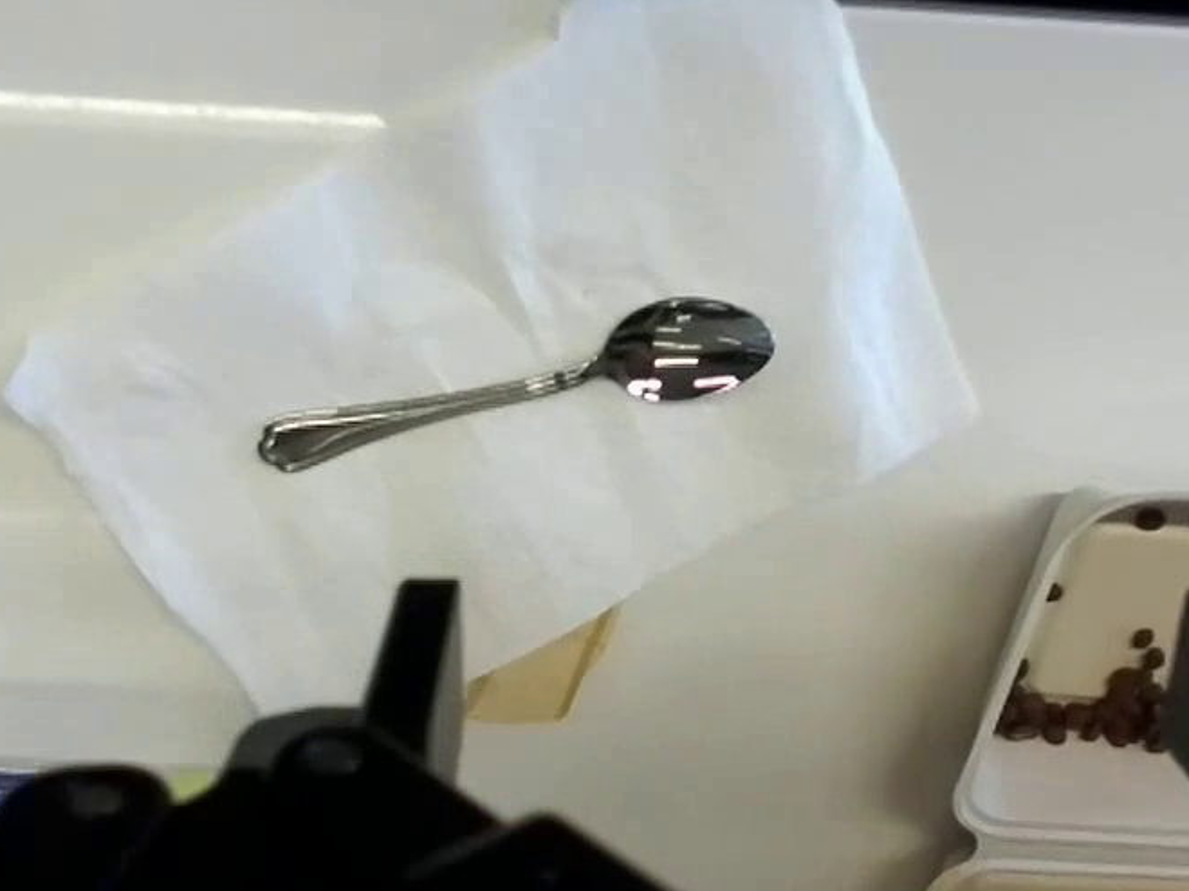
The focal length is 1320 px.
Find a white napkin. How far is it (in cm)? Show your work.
Location: (663, 166)
Edges: (186, 621), (863, 89)
Apparent span = sqrt((863 - 186)^2 + (621 - 89)^2) = 861 px
True span: about 28.4 cm
Depth = focal length * true span / apparent span = 1320 * 28.4 / 861 = 43.5 cm
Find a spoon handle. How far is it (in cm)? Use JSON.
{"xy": [316, 431], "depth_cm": 43.5}
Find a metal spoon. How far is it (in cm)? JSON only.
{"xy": [686, 350], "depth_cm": 43.2}
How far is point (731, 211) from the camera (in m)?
0.415
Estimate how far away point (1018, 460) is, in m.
0.461
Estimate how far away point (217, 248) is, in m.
0.407
